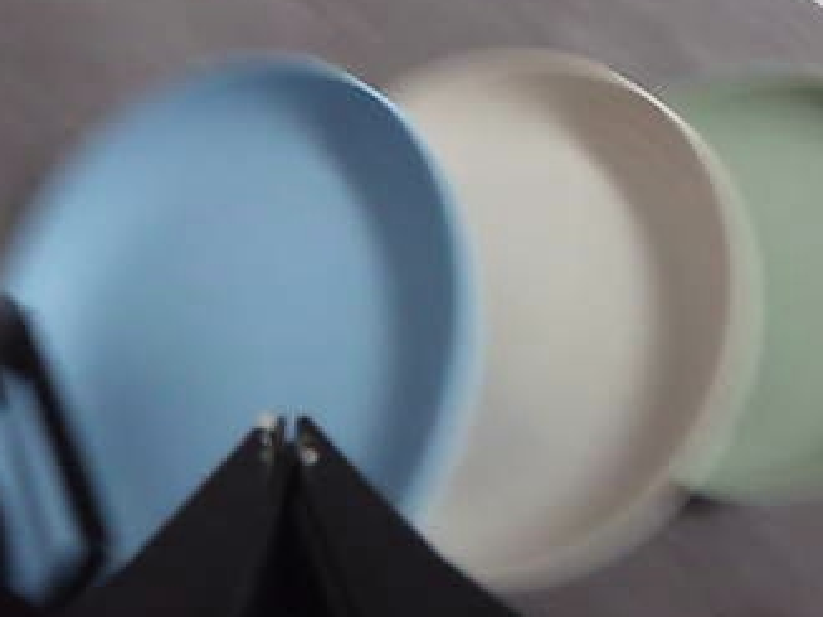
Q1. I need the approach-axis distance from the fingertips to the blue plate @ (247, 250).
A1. 249mm

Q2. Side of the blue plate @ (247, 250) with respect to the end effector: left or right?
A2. left

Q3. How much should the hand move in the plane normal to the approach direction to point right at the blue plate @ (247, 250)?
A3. left: 13mm / down: 73mm

